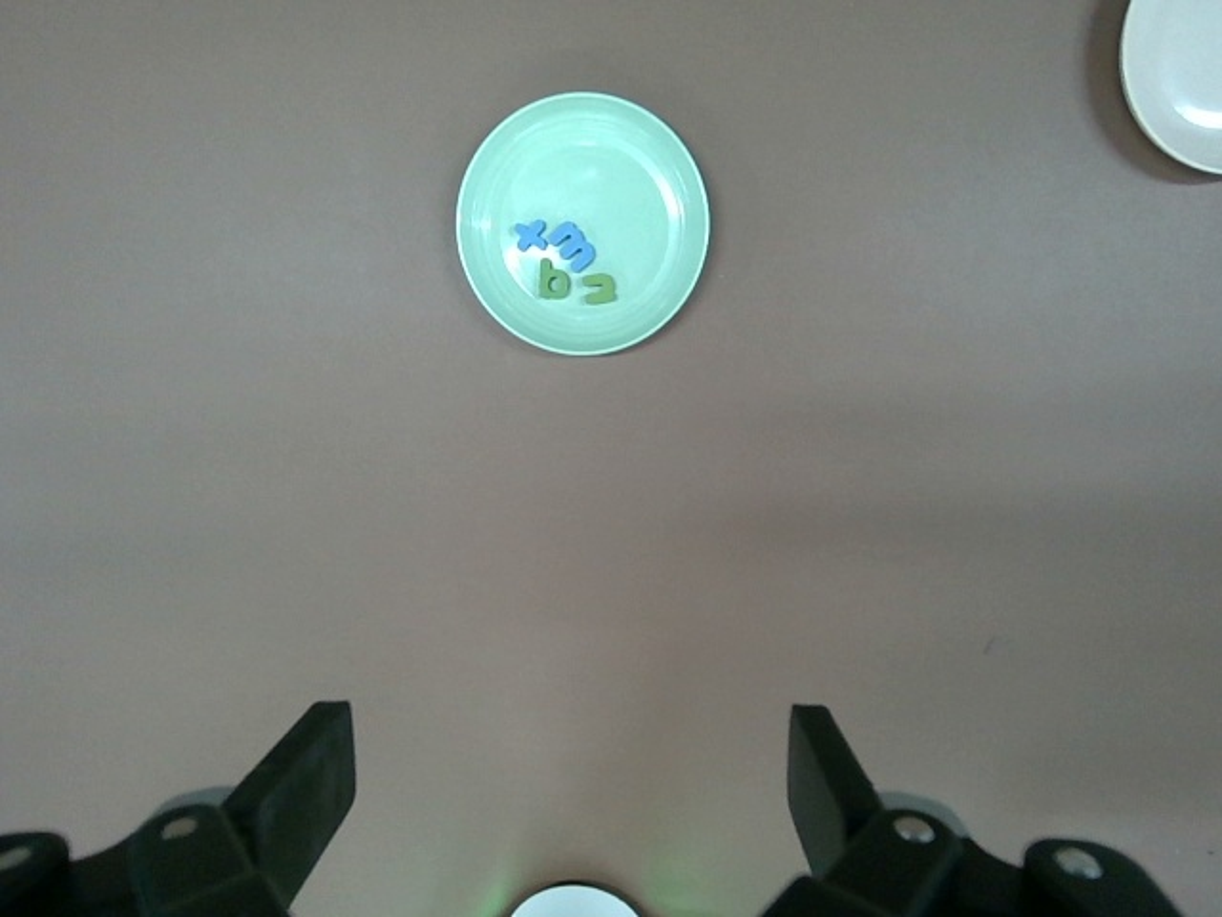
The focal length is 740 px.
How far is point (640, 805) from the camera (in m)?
0.701
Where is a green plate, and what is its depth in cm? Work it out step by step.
Pixel: (583, 201)
Opposite edges: (583, 94), (583, 354)
Size in the image = 354 - 94 = 260 px
Actual size ≈ 19.9 cm
Depth = focal length · actual size / size in the image = 740 · 19.9 / 260 = 56.6 cm
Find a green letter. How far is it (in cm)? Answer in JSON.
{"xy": [554, 281], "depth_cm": 60.7}
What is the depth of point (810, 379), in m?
0.623
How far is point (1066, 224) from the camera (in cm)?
59.5
